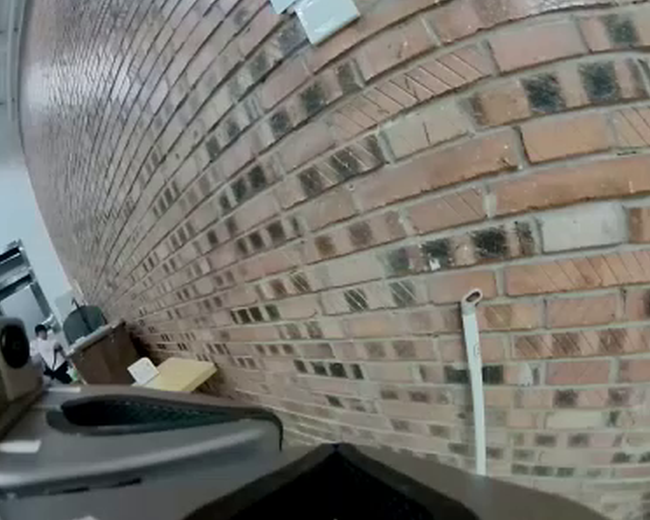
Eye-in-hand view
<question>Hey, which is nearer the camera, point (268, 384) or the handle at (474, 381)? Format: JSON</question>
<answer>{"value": "handle at (474, 381)"}</answer>
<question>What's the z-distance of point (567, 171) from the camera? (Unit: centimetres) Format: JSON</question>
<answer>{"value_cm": 26.2}</answer>
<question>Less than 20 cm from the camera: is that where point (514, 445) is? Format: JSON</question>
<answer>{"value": false}</answer>
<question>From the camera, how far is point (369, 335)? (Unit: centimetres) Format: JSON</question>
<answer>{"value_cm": 52.2}</answer>
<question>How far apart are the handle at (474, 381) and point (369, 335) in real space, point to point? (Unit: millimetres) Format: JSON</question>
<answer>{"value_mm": 227}</answer>
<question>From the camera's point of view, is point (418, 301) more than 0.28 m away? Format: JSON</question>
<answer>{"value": true}</answer>
